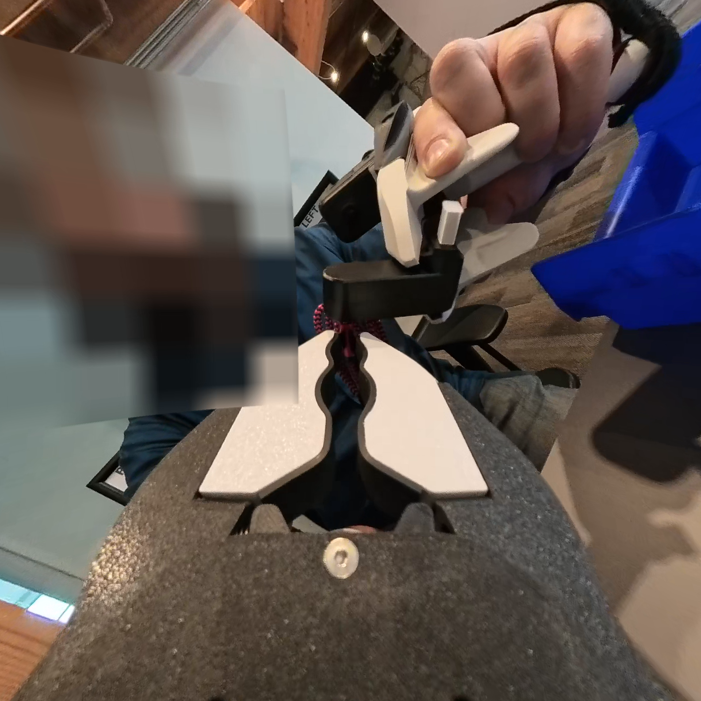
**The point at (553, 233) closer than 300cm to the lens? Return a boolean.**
true

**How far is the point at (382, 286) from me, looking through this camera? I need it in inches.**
The camera is 4.8in from the point at (382, 286).

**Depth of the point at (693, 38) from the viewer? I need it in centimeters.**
Depth: 21.9cm.

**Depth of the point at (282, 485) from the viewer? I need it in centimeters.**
About 6.5cm.

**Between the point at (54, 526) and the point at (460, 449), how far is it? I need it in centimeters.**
Estimated: 237.7cm.

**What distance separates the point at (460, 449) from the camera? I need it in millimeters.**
Estimated at 73mm.

